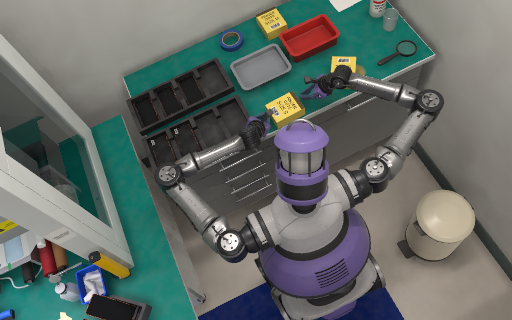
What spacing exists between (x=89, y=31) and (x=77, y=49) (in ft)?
0.334

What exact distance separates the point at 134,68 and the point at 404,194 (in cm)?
155.8

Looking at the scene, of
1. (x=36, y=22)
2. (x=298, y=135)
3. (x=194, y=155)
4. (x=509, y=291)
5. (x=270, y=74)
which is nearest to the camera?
(x=298, y=135)

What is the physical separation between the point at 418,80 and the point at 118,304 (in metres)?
1.658

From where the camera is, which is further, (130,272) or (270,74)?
(270,74)

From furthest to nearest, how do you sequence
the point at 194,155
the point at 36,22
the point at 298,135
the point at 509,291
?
the point at 509,291 → the point at 36,22 → the point at 194,155 → the point at 298,135

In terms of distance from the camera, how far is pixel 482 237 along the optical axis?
7.352ft

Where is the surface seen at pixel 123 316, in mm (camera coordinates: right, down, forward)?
(-464, 547, 1554)

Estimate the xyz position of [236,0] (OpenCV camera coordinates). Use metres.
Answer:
(-0.088, -0.719, 2.004)

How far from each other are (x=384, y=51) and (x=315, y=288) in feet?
3.422

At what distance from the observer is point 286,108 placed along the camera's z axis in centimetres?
179.5

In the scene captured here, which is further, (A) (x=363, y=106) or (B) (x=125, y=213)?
(A) (x=363, y=106)

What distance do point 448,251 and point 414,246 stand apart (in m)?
0.164

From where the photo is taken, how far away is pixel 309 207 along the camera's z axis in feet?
4.357

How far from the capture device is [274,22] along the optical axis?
2010 millimetres

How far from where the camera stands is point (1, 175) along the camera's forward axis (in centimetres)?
101.4

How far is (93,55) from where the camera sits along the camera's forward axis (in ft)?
6.276

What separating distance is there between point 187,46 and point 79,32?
1.629ft

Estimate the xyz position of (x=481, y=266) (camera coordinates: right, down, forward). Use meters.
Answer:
(1.125, 0.531, 2.217)

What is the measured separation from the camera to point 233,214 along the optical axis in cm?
253.8

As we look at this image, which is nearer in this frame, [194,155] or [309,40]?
[194,155]

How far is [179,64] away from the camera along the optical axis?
6.721 feet

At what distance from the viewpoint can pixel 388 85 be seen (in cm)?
157.6
